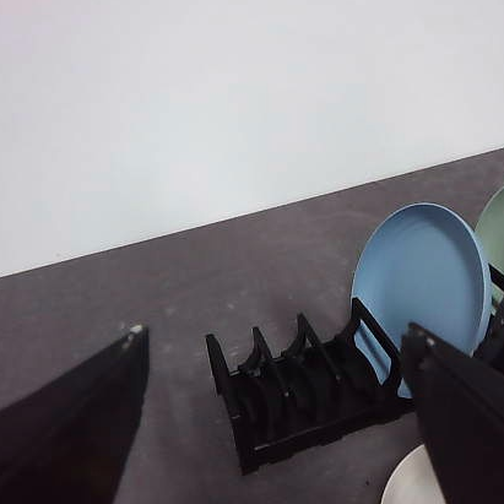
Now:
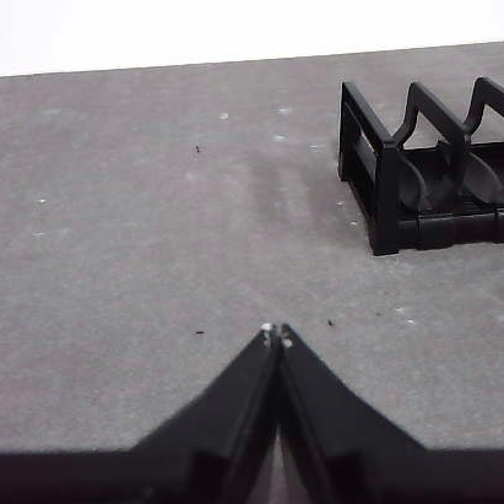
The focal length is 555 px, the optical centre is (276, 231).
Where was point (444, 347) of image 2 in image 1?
out of view
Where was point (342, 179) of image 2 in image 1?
[218, 394]
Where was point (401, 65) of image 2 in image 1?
[259, 236]
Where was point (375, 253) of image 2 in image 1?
[243, 472]
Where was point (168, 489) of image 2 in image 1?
on the gripper
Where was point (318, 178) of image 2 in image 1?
[200, 394]
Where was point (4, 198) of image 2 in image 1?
out of view
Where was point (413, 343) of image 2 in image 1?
out of view
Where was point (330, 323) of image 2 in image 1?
out of view
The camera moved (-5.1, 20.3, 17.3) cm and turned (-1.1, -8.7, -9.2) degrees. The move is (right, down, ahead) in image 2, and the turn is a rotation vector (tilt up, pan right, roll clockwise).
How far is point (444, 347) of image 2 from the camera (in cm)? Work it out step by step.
In image 1: out of view, so can't triangulate
Depth by eye ≈ 29.0 cm
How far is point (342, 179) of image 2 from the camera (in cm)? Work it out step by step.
In image 1: (218, 394)
Lens distortion: small
Corrected for the turn = (218, 394) rotated by (1.1, 8.7, 9.2) degrees = (278, 377)
Disparity in y = 377 − 179 = 198 px
Pixels from centre = 377 − 231 = 146 px
Depth = (focal length × move down − pixels from centre × move ahead) ÷ disparity = (555 × 20.3 − 146 × 17.3) ÷ 198 = (11266.5 − 2525.8) ÷ 198 = 8740.7 ÷ 198 = 44.1 cm
